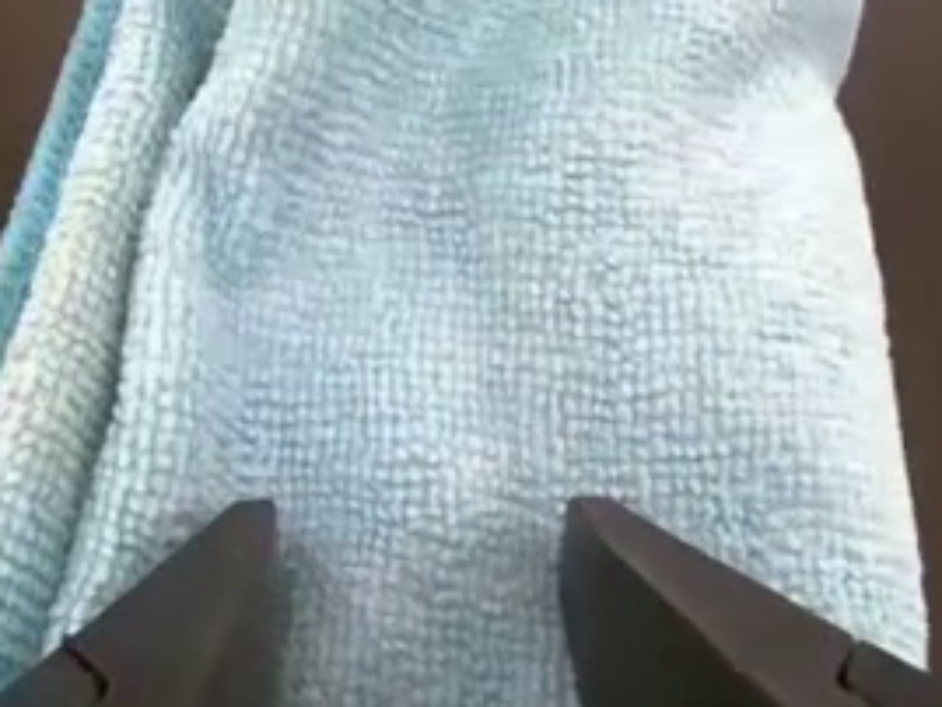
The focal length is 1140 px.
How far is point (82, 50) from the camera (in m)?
0.156
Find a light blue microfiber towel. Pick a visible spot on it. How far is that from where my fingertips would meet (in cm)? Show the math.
Where the fingertips would meet: pixel (430, 559), depth ≈ 11.0 cm
Light blue microfiber towel: pixel (435, 260), depth ≈ 12.8 cm
Forward = object depth − fingertip depth = 12.8 − 11.0 = 1.8 cm
Right of the fingertips ≈ 0.2 cm
Down from the fingertips ≈ -3.0 cm
Straight-line distance = √(forward² + right² + down²) = √(1.8² + 0.2² + (-3.0)²) = 3.5 cm
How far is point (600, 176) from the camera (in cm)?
12.8
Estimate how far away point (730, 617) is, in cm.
7.8
